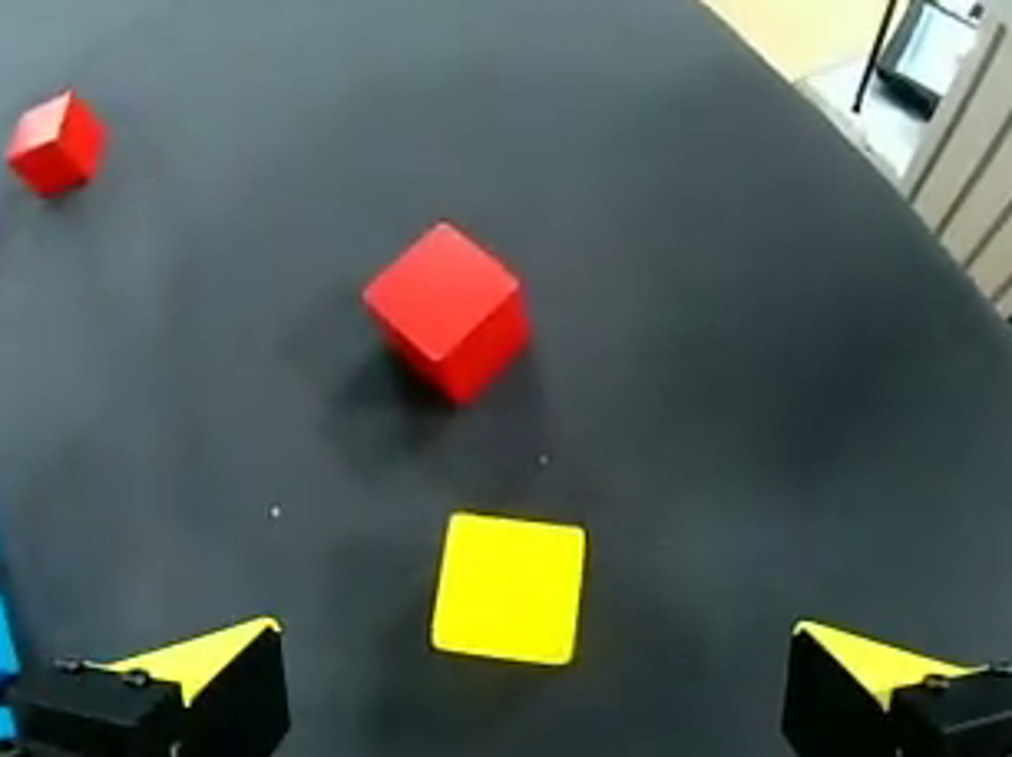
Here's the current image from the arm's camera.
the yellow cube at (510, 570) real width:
2.9 cm
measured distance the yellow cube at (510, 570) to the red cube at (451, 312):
6.5 cm
